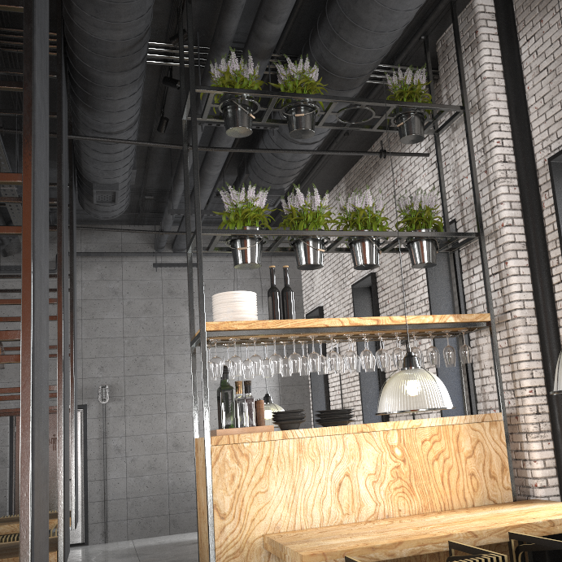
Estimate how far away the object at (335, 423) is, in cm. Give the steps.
Edge pixels: (317, 424), (351, 422)
Real size: about 26.2 cm
Apparent size = sqrt((351 - 317)^2 + (424 - 422)^2) = 34 px
Focal length: about 720 px
Distance = focal length * real size / apparent size = 720 * 26.2 / 34 = 554.8 cm
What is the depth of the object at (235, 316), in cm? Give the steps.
Edge pixels: (213, 316), (258, 316)
Real size: about 33.9 cm
Apparent size = 258 - 213 = 45 px
Distance = focal length * real size / apparent size = 720 * 33.9 / 45 = 542.4 cm
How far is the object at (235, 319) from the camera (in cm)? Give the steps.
Edge pixels: (213, 318), (257, 318)
Real size: about 33.6 cm
Apparent size = 257 - 213 = 44 px
Distance = focal length * real size / apparent size = 720 * 33.6 / 44 = 549.8 cm
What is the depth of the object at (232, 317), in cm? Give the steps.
Edge pixels: (213, 317), (257, 316)
Real size: about 33.5 cm
Apparent size = sqrt((257 - 213)^2 + (317 - 316)^2) = 44 px
Distance = focal length * real size / apparent size = 720 * 33.5 / 44 = 548.2 cm
